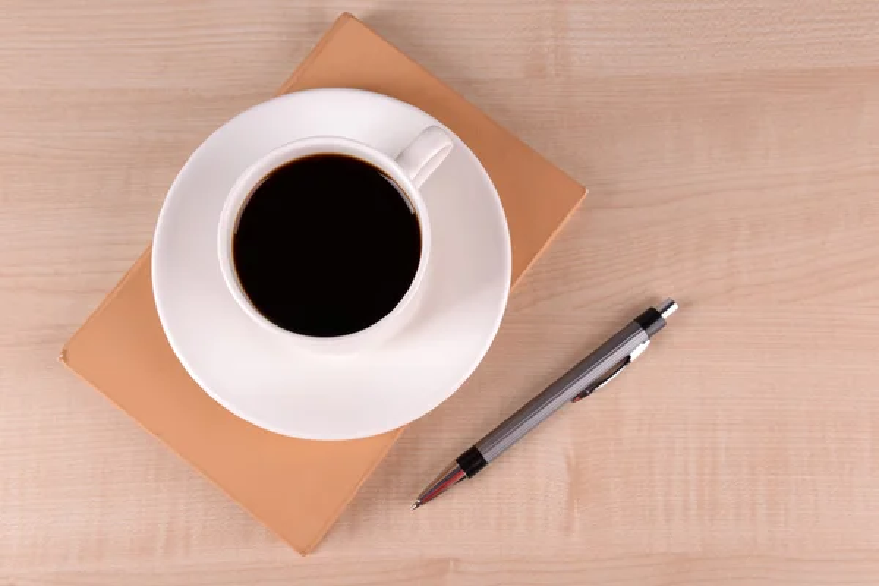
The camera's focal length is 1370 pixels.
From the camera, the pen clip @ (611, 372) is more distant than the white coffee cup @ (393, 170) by 8 centimeters.
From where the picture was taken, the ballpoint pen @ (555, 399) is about 60 centimeters away.
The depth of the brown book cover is 59 centimeters.
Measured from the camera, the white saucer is 56 centimeters away.
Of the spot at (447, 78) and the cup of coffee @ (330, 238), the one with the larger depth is the spot at (447, 78).
